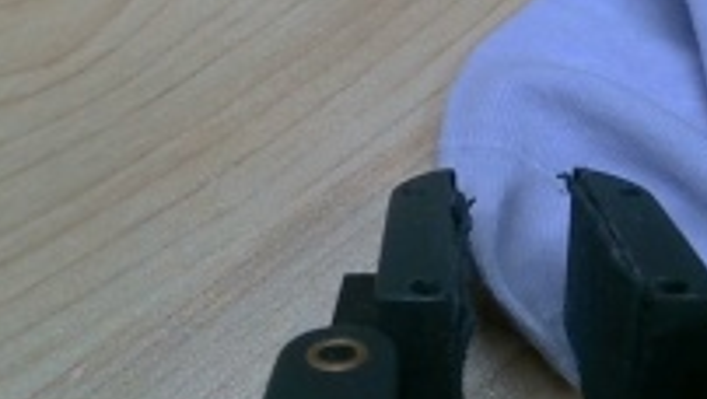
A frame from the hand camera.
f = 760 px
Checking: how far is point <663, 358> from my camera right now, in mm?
Somewhere near 68 mm.
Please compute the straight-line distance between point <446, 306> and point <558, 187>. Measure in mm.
It's about 37 mm.
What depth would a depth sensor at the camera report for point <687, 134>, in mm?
The camera is 99 mm from point <687, 134>.
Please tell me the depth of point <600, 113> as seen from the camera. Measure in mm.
101 mm from the camera.
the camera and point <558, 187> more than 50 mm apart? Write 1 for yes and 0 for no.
1
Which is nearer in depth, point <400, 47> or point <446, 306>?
Point <446, 306> is nearer.
